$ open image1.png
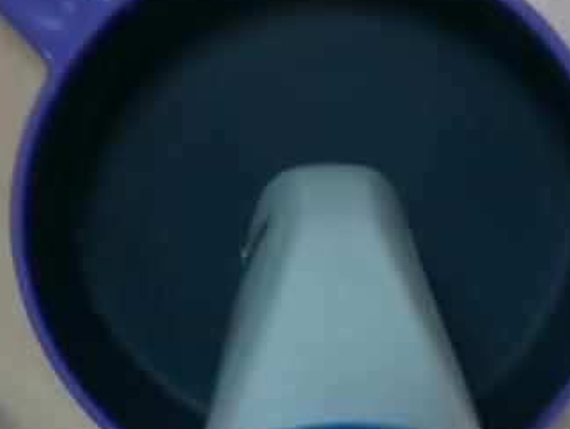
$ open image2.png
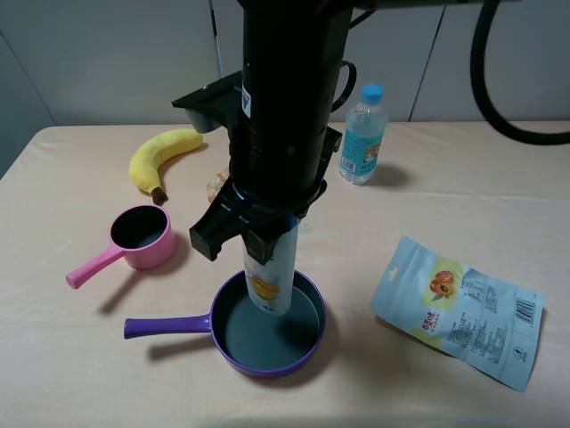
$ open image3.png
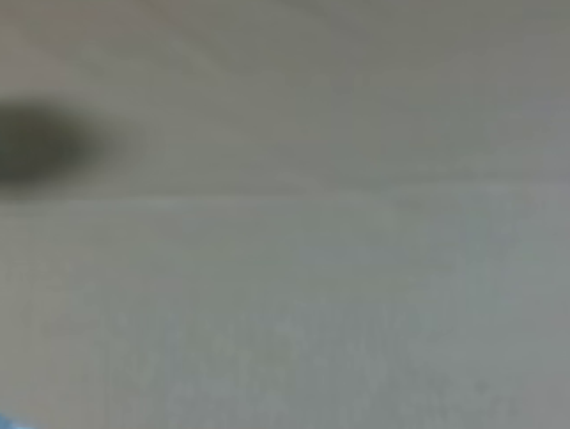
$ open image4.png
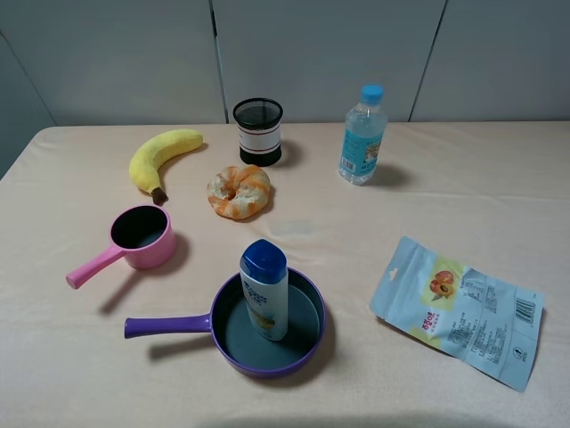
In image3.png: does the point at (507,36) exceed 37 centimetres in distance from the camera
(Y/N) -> Y
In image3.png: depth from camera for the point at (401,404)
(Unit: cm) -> Looks like 44 centimetres.
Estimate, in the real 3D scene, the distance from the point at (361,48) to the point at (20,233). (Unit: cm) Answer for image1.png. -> About 10 centimetres.
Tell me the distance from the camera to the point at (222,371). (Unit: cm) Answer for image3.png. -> Close to 45 centimetres.
